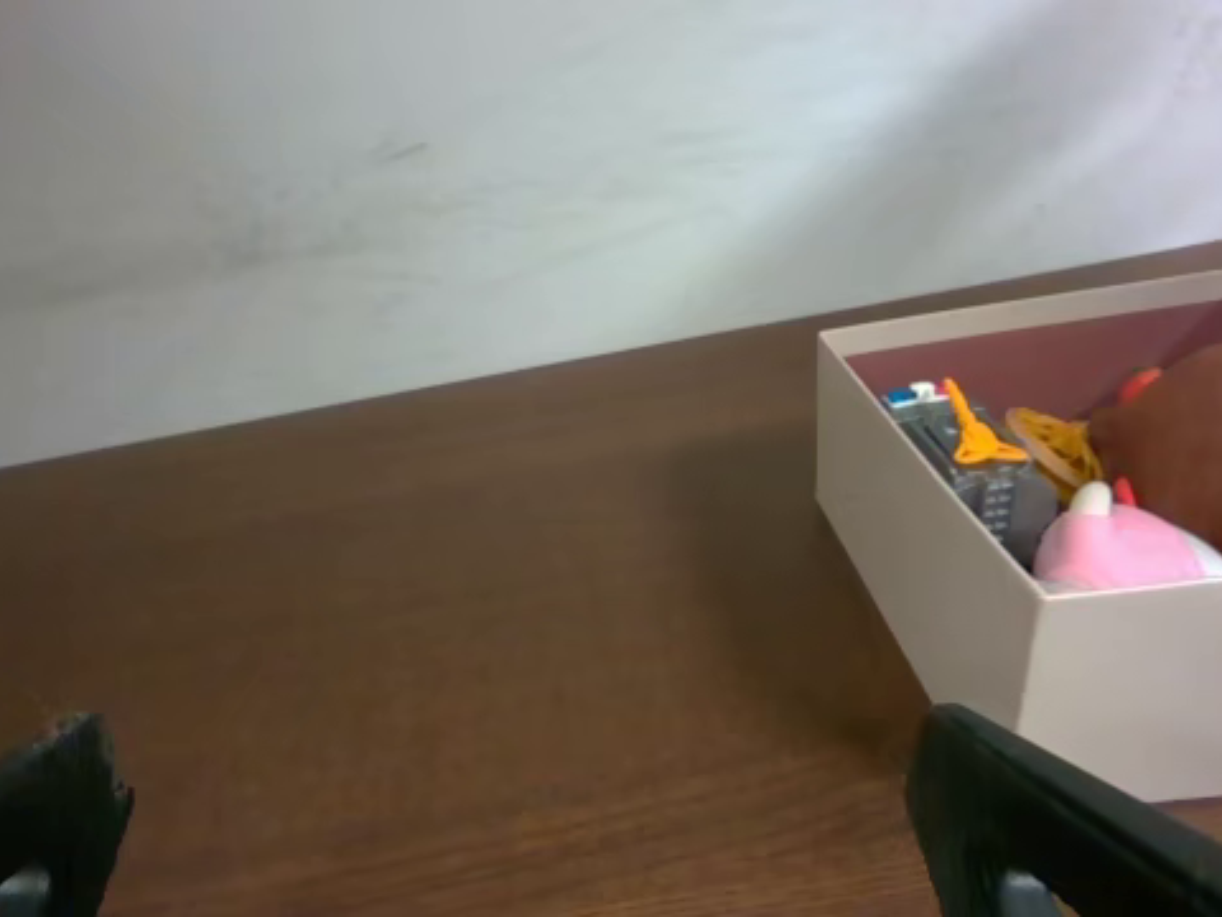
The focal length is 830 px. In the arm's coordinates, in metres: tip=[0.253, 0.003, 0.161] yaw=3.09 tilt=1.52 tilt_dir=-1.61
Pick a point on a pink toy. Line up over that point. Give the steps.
Pink toy: at (1113, 548)
Where the gripper would land: below the image
Offset right in the image ≈ 0.186 m
Offset up in the image ≈ 0.167 m
Image right, in the arm's axes = (cos(yaw), sin(yaw)) = (cos(3.09), sin(3.09)) = (-0.999, 0.052)
Image up, in the arm's axes = (-sin(yaw), cos(yaw)) = (-0.052, -0.999)
Move = offset right × image right + offset up × image up = 0.186 × (-0.999, 0.052) + 0.167 × (-0.052, -0.999) = (-0.194, -0.157) m
Goal = tip + move = (0.253, 0.003) + (-0.194, -0.157) = (0.059, -0.154) m
Length of the move = √((-0.194)² + (-0.157)²) = 0.250 m
Lined up before moving (within 0.02 m)? 0.250 ≥ 0.02, so no
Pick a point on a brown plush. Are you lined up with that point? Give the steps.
Brown plush: at (1220, 441)
Where the gripper would land: below the image
Offset right in the image ≈ 0.241 m
Offset up in the image ≈ 0.201 m
Image right, in the arm's axes = (cos(yaw), sin(yaw)) = (cos(3.09), sin(3.09)) = (-0.999, 0.052)
Image up, in the arm's axes = (-sin(yaw), cos(yaw)) = (-0.052, -0.999)
Move = offset right × image right + offset up × image up = 0.241 × (-0.999, 0.052) + 0.201 × (-0.052, -0.999) = (-0.251, -0.188) m
Goal = tip + move = (0.253, 0.003) + (-0.251, -0.188) = (0.002, -0.185) m
Length of the move = √((-0.251)² + (-0.188)²) = 0.314 m
Lined up (within 0.02 m)? 0.314 ≥ 0.02, so no
